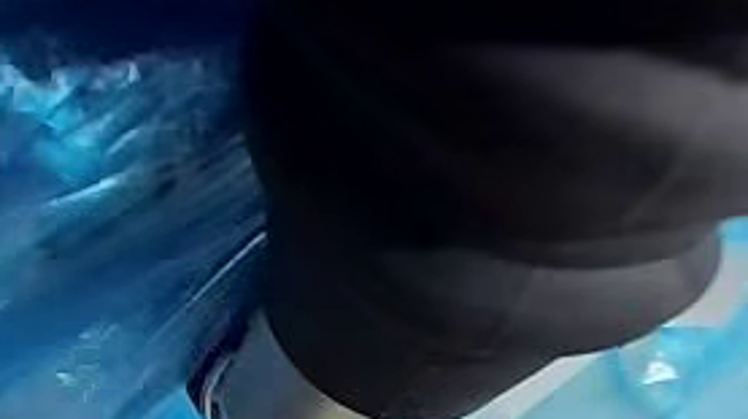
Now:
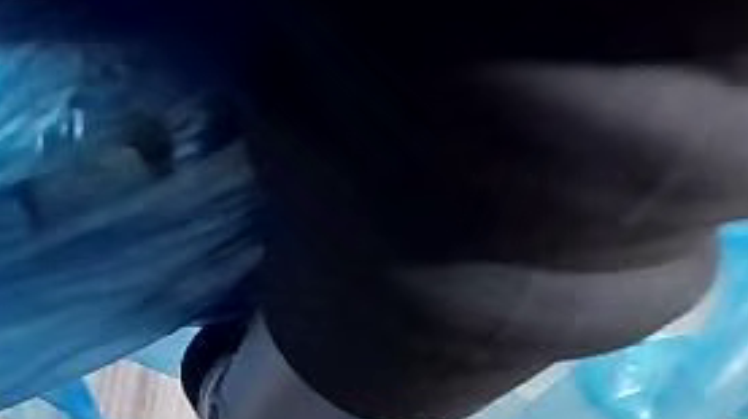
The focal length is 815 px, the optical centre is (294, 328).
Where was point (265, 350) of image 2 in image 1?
on the gripper
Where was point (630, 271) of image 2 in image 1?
on the gripper
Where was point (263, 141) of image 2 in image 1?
on the gripper
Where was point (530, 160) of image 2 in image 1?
on the gripper
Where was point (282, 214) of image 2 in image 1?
on the gripper
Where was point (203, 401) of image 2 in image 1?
on the gripper
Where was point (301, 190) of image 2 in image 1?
on the gripper
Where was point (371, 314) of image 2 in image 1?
on the gripper
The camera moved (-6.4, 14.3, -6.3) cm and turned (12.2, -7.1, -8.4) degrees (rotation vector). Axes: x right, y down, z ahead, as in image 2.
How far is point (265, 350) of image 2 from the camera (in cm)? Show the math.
Match in image 1: it moves with the camera, so can't triangulate
Depth: about 9.6 cm
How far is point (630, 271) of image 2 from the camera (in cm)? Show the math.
Match in image 1: it moves with the camera, so can't triangulate
Depth: about 7.4 cm
